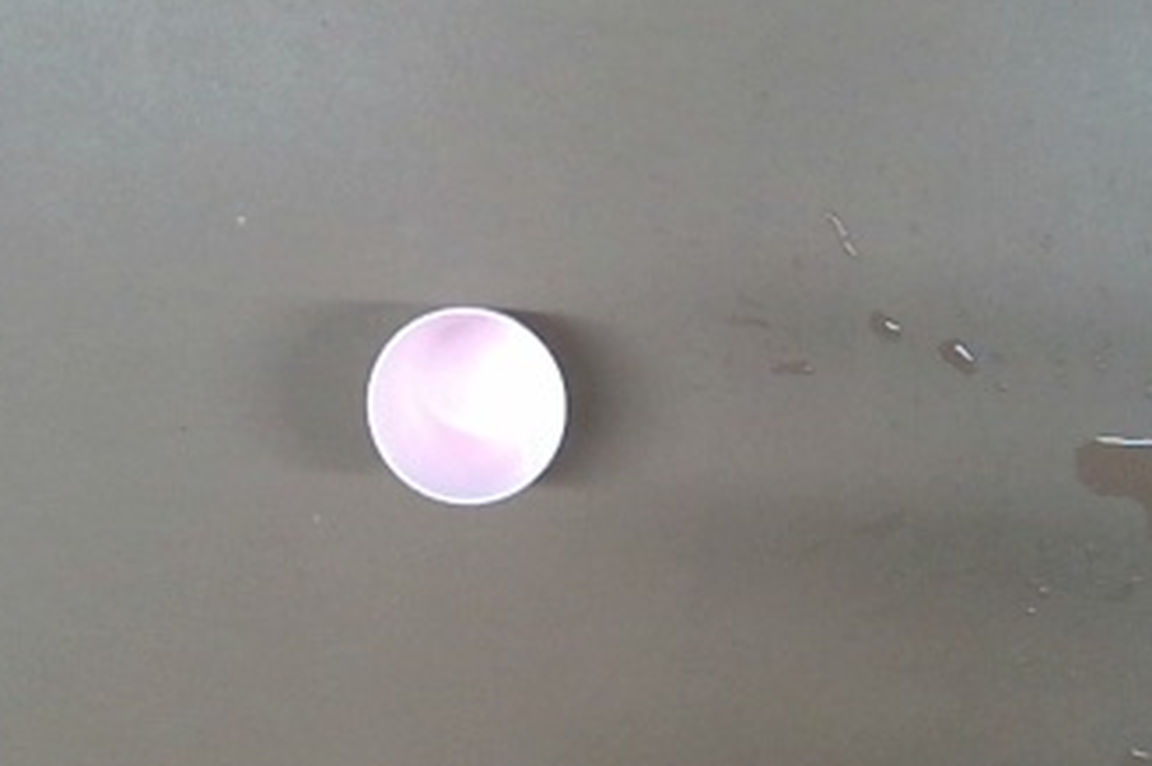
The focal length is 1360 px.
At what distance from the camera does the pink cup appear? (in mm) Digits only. 578
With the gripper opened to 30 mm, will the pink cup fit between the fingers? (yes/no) No
